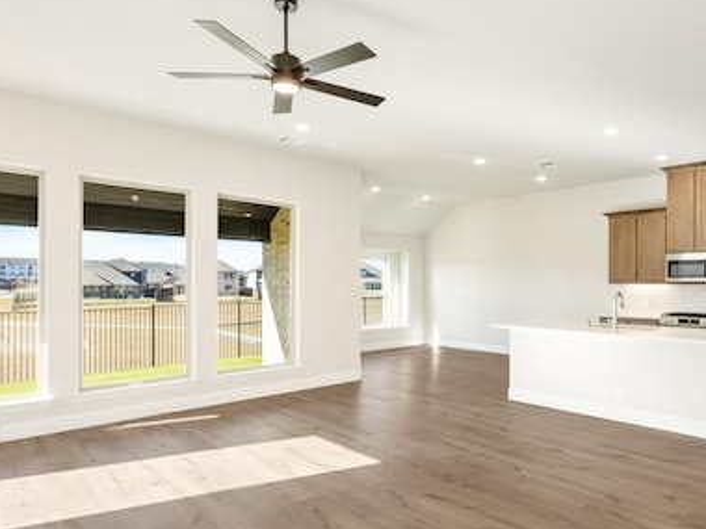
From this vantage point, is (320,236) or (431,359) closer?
(320,236)

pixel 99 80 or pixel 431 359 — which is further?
pixel 431 359

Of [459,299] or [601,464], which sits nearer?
[601,464]

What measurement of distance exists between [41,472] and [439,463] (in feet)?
9.55

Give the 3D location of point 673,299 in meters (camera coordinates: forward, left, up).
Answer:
(6.90, -4.61, -0.50)

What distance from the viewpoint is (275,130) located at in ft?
19.5

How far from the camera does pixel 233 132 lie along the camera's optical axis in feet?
20.0

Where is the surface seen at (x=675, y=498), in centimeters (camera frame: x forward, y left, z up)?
(302, -205, -150)

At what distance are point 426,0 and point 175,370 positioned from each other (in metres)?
4.76

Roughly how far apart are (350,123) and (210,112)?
4.34 ft

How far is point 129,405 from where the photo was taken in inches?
224

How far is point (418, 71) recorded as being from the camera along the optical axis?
13.3 ft

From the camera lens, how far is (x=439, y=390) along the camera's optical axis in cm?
653

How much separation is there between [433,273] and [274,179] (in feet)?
17.7

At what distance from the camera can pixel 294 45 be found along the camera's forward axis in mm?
3751

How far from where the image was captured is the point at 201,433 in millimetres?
5092

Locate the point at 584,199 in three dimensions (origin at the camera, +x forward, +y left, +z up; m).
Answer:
(8.40, -3.92, 1.10)

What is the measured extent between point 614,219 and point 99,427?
6908mm

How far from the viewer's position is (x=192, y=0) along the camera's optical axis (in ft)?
10.8

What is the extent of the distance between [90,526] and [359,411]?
9.28 feet

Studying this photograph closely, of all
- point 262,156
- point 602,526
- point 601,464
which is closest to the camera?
point 602,526

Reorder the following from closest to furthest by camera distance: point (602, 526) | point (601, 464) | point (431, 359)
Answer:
point (602, 526) < point (601, 464) < point (431, 359)

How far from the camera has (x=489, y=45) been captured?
354cm
